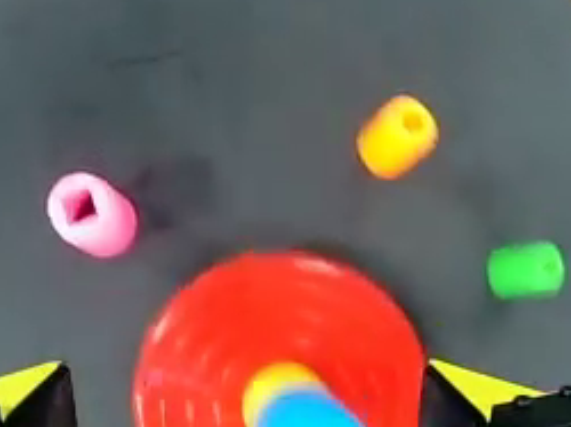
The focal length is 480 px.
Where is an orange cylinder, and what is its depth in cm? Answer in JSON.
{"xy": [398, 135], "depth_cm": 25.3}
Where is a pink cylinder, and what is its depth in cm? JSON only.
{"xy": [90, 211], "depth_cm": 24.2}
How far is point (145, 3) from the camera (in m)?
0.31
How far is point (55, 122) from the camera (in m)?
0.29
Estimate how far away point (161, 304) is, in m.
0.28
